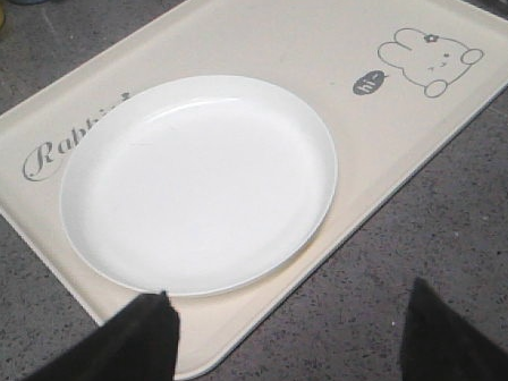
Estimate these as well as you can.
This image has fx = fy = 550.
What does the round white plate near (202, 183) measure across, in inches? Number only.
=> 7.1
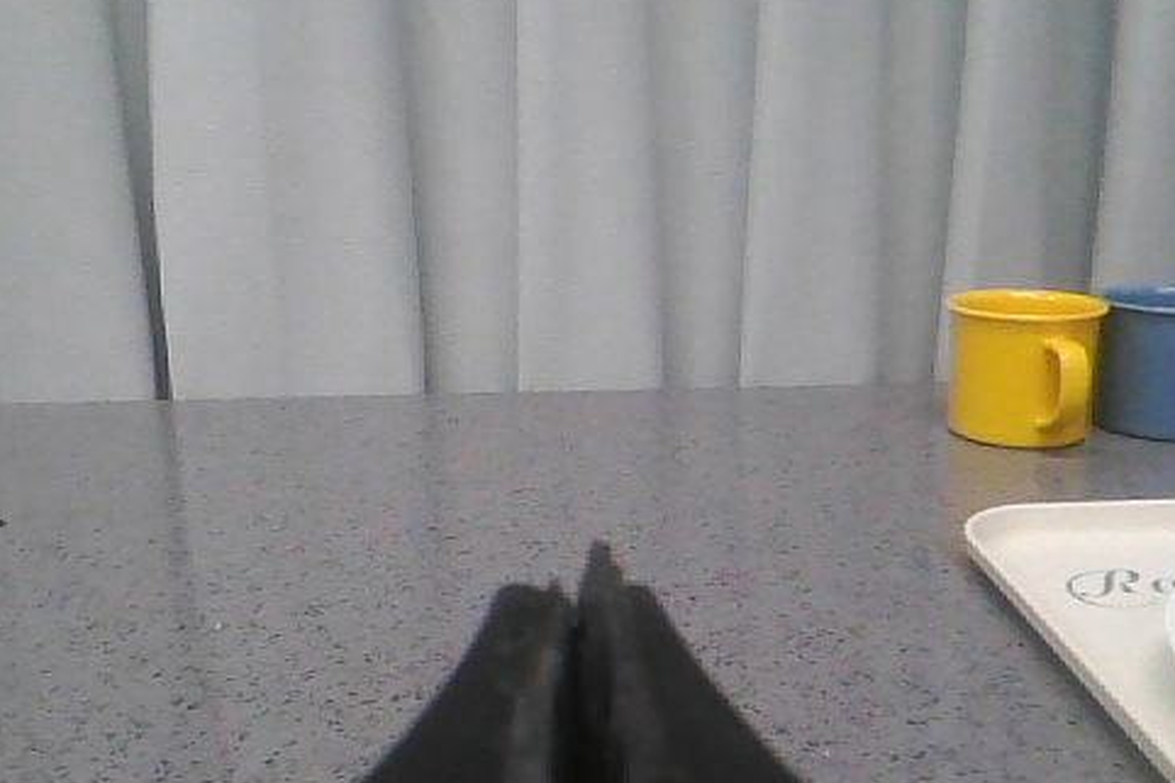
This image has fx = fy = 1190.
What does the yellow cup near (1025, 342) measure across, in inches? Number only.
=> 2.7
